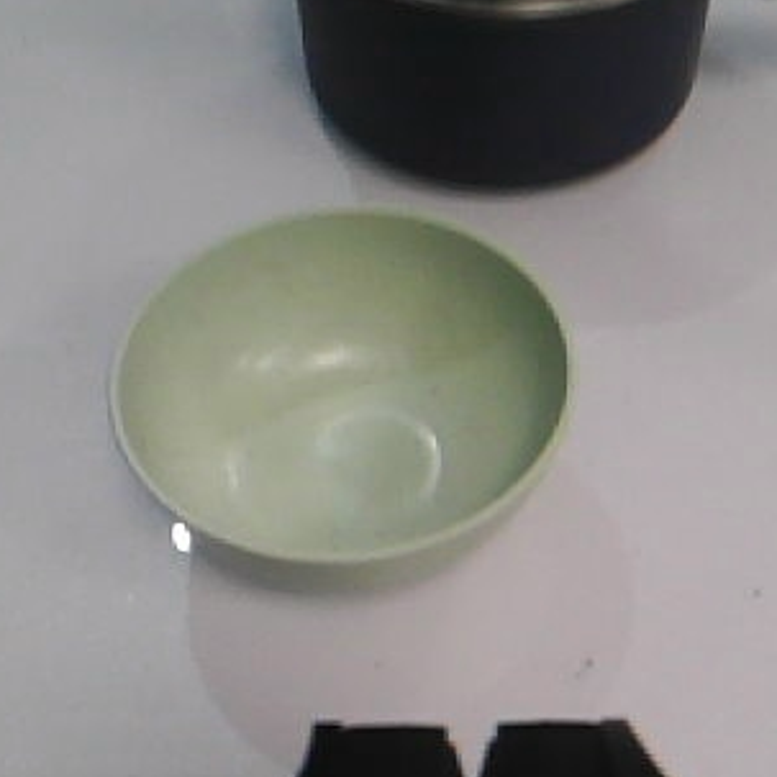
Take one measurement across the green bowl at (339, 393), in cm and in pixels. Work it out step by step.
Real span ≈ 13.5 cm
Opposite edges: (111, 389), (568, 389)
Apparent span = 568 - 111 = 457 px
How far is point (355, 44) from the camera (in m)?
0.453
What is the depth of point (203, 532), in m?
0.350
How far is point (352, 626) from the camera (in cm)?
38.3
